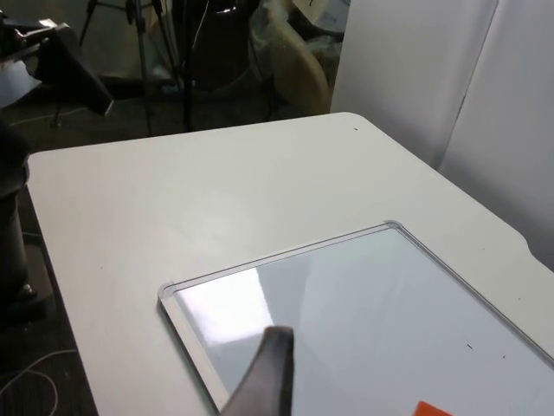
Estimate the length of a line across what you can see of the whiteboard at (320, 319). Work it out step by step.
Physical size: about 42.4 cm
Opposite edges: (170, 319), (505, 319)
Apparent size = 505 - 170 = 335 px
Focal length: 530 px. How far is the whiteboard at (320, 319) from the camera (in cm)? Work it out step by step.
Depth = focal length * physical size / apparent size = 530 * 42.4 / 335 = 67.1 cm
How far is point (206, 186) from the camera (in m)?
0.86
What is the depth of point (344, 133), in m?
1.08
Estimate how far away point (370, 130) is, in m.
1.10
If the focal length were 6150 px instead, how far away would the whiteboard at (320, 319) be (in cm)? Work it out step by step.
Depth = focal length * physical size / apparent size = 6150 * 42.4 / 335 = 778.4 cm
